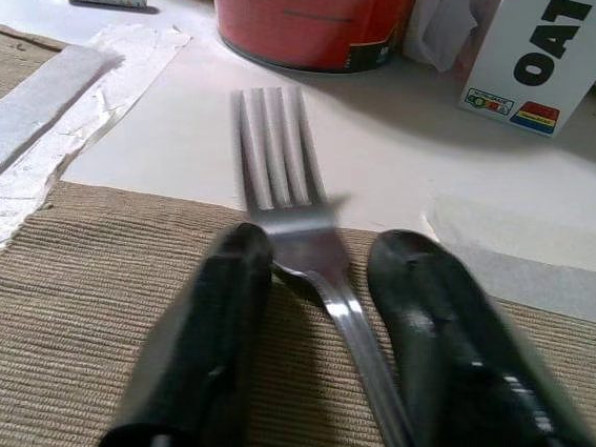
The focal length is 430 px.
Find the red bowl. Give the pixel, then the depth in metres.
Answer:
(310, 16), 0.191 metres

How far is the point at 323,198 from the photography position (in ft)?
0.45

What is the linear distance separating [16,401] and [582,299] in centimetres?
14.1

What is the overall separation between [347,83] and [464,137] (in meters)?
0.06

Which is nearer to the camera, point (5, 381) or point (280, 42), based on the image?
point (5, 381)

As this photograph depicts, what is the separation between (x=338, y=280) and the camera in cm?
11.4

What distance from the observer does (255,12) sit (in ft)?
0.65

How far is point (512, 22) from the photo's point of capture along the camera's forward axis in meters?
0.17

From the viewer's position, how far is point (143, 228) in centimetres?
11.8

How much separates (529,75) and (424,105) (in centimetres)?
4.4

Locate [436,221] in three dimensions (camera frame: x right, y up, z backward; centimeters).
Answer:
(4.4, 0.1, -13.7)

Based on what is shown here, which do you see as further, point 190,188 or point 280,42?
point 280,42

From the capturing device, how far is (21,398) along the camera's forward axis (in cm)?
8.1

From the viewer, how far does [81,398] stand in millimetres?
83

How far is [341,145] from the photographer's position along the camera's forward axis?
0.16 m

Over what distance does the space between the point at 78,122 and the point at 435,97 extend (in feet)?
0.52

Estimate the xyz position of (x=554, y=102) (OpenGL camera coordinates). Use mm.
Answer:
(110, 52, -183)

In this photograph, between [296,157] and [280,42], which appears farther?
[280,42]

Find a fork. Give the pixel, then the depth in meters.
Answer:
[281,185], 0.137 meters
